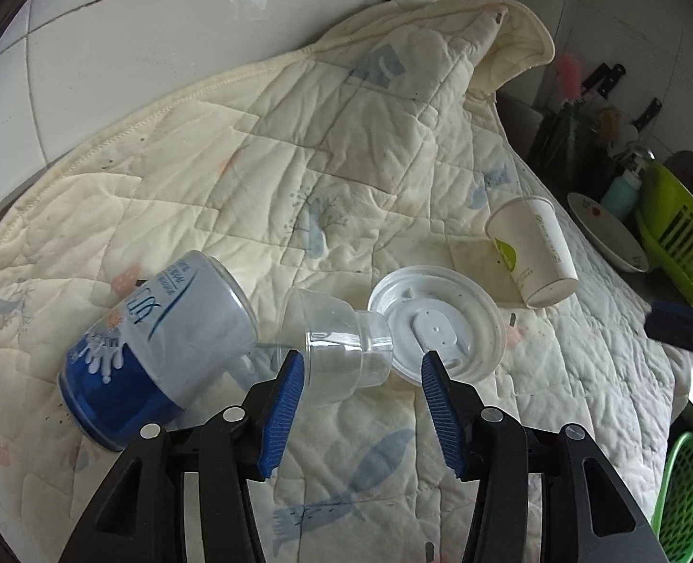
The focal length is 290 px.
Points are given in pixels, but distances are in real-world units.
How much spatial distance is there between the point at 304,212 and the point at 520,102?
0.481 meters

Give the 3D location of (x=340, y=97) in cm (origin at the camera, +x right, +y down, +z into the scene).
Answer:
(-0.7, -15.0, 20.6)

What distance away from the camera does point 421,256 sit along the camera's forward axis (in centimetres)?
24.2

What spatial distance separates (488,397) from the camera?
0.164 m

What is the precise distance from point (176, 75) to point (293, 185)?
134 millimetres

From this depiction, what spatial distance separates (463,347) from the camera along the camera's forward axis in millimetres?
185

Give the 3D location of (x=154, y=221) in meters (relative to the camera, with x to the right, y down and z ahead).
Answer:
(-0.138, -0.043, 0.175)

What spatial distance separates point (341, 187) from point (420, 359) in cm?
13.9

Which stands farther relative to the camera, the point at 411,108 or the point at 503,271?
the point at 503,271

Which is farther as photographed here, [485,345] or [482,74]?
[482,74]

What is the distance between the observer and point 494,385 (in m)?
0.170

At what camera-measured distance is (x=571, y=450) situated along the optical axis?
0.051 meters

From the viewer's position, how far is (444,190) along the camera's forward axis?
278 mm

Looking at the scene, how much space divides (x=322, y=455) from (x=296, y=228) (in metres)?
0.159

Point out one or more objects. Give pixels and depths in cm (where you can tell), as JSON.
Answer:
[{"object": "white lid", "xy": [440, 323], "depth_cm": 19.4}, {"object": "clear cup", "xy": [335, 343]}]

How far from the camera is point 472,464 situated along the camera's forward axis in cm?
6.0

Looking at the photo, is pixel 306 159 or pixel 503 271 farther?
pixel 503 271

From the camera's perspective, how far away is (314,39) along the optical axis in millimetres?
212
